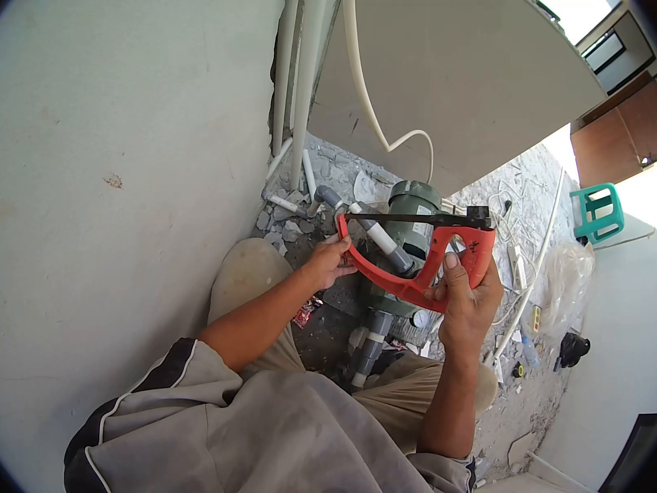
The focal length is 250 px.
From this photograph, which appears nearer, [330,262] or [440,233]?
[440,233]

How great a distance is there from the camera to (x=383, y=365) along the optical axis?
0.774 metres

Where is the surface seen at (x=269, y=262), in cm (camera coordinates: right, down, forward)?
(-14.0, 3.8, 59.2)

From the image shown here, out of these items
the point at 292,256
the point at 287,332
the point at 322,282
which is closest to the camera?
the point at 322,282

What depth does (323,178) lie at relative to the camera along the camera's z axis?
2.808ft

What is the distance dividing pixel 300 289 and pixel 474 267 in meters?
0.295

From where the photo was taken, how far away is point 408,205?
644 millimetres

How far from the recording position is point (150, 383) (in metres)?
0.205

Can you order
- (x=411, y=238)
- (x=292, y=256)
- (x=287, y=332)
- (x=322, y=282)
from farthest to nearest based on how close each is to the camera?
1. (x=292, y=256)
2. (x=411, y=238)
3. (x=287, y=332)
4. (x=322, y=282)

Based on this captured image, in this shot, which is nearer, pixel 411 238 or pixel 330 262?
pixel 330 262

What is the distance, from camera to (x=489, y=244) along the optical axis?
9.36 inches

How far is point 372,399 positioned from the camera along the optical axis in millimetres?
456

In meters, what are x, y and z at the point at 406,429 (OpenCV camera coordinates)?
(0.149, 0.341, 0.363)

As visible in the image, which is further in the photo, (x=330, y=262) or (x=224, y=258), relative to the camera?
(x=224, y=258)

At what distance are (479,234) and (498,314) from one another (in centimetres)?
95.9

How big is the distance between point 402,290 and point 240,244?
0.417 m

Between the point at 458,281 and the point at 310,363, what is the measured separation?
2.174 feet

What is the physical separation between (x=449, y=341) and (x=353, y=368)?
41.9cm

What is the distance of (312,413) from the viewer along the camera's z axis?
24.4 centimetres

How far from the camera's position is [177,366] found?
238 millimetres

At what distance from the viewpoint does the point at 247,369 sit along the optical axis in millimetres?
427

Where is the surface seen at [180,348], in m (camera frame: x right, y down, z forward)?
(-0.192, 0.136, 0.271)

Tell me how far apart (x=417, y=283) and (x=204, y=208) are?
13.44 inches
